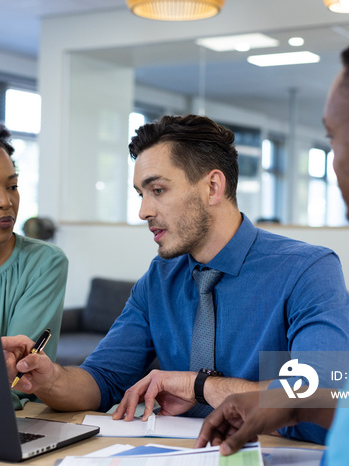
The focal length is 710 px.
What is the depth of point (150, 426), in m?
1.411
